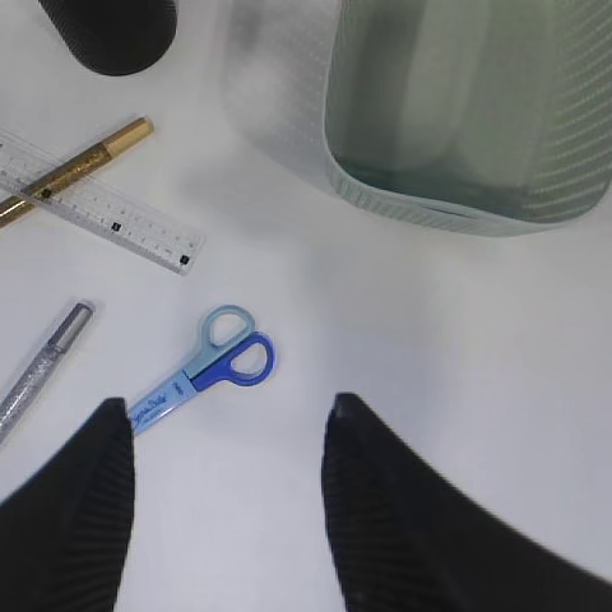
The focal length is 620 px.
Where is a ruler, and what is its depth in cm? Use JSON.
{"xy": [0, 158], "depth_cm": 41.3}
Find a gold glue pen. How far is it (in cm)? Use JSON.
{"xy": [124, 139], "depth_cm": 41.5}
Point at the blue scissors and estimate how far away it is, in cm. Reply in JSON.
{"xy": [209, 366], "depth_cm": 39.7}
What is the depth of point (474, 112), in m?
0.408
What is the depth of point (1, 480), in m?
0.404
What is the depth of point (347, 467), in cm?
10.2
